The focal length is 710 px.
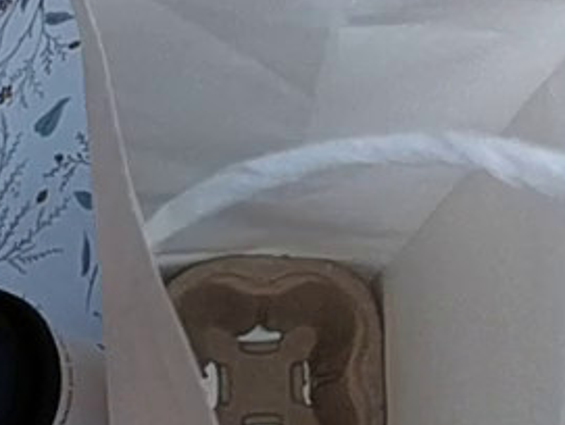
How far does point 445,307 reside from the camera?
246mm

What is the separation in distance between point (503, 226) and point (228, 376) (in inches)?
5.67

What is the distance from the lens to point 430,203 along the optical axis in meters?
0.254

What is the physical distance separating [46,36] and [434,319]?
0.370 metres

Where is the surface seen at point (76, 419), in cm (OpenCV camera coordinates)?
(-9.4, 9.4, 30.4)

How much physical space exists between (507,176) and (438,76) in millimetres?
34

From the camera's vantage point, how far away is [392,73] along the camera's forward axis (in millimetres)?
195

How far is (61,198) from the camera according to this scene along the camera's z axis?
1.449 feet

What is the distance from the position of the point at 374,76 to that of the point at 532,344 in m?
0.088

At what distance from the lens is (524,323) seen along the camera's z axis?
19.6 centimetres

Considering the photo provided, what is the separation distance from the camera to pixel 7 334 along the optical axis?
0.279m

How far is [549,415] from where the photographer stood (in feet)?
0.594

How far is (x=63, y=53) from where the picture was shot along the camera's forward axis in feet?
1.578

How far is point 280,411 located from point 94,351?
10.9 centimetres

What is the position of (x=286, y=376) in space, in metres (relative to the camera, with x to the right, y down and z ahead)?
(0.002, 0.071, 0.304)

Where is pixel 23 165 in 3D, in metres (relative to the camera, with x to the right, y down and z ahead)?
(-0.174, -0.034, 0.460)

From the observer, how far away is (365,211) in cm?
26.5
